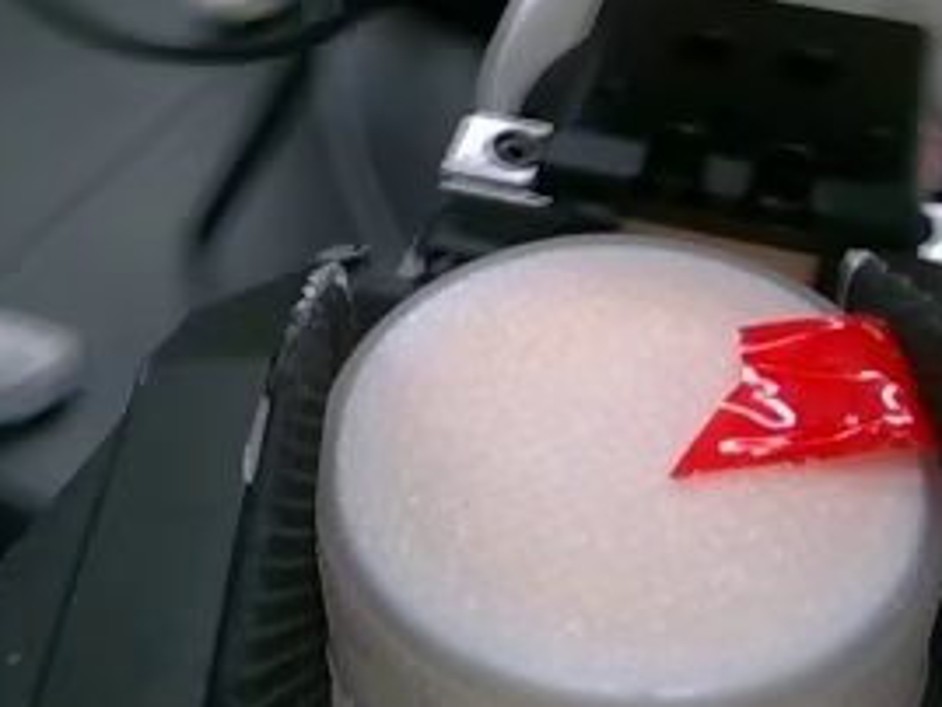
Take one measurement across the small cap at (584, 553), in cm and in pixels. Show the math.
Physical size ≈ 3.4 cm
Opposite edges: (320, 517), (934, 602)
Size in the image = sqrt((934 - 320)^2 + (602 - 517)^2) = 620 px
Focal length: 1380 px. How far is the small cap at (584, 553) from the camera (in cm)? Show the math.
Distance = focal length * physical size / size in the image = 1380 * 3.4 / 620 = 7.6 cm
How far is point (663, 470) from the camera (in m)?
0.078
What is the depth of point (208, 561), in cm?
6.7
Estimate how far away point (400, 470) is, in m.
0.079
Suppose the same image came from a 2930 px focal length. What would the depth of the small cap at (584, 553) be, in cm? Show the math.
Distance = focal length * physical size / size in the image = 2930 * 3.4 / 620 = 16.1 cm
